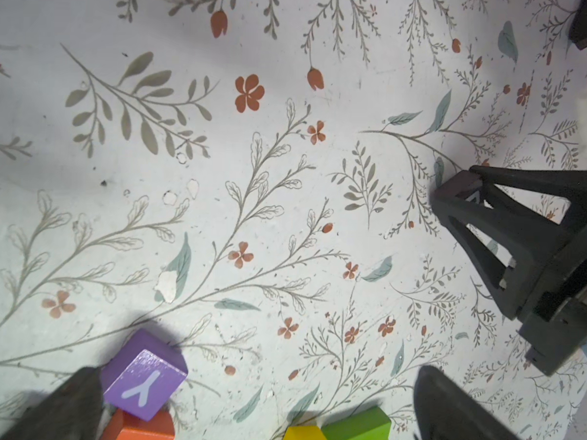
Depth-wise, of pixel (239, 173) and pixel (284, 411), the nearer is pixel (239, 173).
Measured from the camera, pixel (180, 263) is 0.162 metres away.
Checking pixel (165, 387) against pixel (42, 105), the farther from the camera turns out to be pixel (165, 387).
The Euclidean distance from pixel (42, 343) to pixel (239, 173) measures 0.114 metres.
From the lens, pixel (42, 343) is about 0.140 metres away.
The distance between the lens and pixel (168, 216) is 0.152 metres.
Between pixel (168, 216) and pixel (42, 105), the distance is 0.065 metres.
